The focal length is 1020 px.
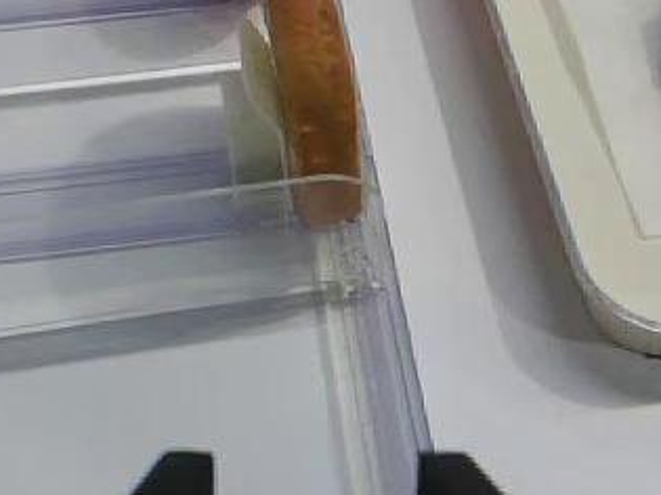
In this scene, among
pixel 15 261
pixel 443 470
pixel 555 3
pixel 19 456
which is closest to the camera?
pixel 443 470

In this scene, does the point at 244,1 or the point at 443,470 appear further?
the point at 244,1

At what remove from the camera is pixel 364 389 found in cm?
29.5

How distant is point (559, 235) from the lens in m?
0.310

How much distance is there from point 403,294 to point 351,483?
0.064m

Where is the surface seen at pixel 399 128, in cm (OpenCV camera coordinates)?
(2.4, -4.0, 35.2)

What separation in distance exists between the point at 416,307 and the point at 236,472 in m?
0.074

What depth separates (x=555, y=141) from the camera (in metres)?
0.316

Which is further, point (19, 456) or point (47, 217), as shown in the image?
point (47, 217)

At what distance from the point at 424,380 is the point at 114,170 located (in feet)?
0.428

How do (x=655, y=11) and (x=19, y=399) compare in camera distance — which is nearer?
(x=19, y=399)

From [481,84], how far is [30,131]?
0.518 feet

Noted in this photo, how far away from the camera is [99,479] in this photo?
0.281 m

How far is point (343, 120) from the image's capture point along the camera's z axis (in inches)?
10.40

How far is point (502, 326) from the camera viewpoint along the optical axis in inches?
12.08

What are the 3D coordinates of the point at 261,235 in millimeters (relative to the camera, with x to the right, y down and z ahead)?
(-22, -4, 327)

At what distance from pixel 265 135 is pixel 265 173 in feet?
0.048

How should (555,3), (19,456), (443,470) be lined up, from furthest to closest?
1. (555,3)
2. (19,456)
3. (443,470)

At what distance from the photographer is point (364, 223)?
32.5 centimetres

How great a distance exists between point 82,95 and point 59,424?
0.428ft

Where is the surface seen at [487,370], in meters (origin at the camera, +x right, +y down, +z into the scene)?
(0.046, 0.036, 0.298)

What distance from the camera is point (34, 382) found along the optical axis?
0.978 ft

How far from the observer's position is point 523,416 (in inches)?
11.38
